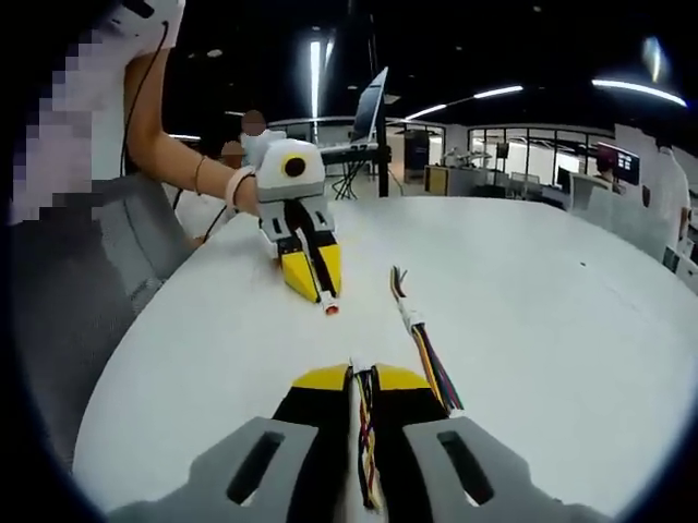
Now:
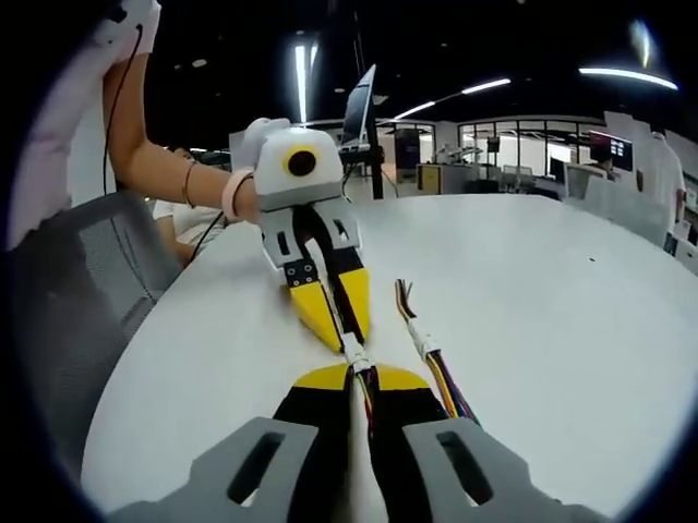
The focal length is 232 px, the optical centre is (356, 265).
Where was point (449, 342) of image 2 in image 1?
[438, 324]
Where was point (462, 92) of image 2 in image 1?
[475, 96]
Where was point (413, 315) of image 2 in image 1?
[404, 295]
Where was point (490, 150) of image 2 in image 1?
[498, 156]
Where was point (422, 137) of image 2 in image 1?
[432, 139]
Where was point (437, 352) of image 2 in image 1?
[422, 326]
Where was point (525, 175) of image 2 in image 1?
[532, 183]
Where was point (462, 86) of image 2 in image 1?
[475, 91]
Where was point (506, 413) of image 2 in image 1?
[486, 389]
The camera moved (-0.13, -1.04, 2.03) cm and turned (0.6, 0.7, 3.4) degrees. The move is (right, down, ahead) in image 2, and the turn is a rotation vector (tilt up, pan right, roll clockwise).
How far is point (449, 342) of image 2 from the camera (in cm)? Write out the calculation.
In image 1: (438, 324)
Lens distortion: too large to triangulate
Depth ~ 14.1 cm
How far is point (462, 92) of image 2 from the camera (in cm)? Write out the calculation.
In image 1: (475, 96)
Lens distortion: too large to triangulate
Depth ~ 368.5 cm
